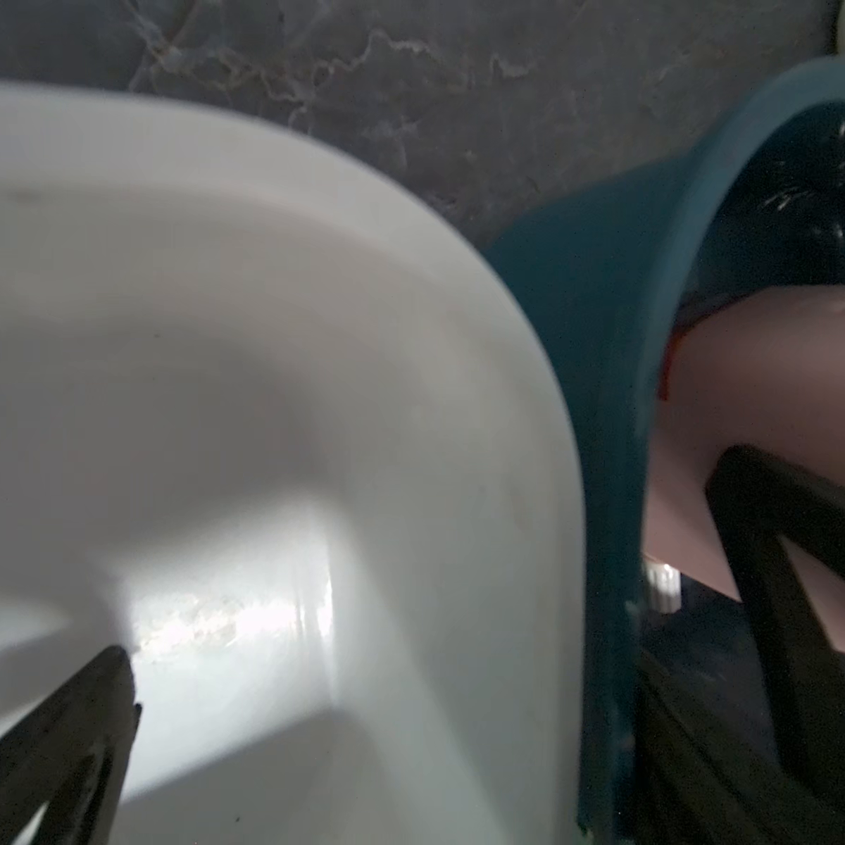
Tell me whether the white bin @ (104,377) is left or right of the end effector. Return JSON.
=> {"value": "left"}
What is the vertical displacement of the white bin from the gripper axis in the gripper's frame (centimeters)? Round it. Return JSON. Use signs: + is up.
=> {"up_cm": 5}
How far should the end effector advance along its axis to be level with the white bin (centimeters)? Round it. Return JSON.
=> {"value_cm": 2}
